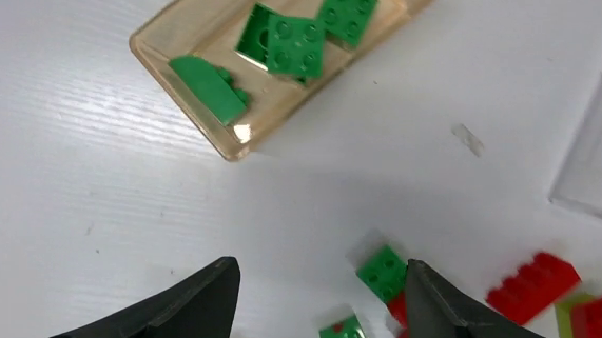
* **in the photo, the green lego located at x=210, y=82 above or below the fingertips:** above
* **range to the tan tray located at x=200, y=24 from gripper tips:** 0.202 m
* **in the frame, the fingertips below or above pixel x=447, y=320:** above
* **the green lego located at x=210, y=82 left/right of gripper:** left
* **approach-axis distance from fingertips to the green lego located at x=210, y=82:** 0.137 m
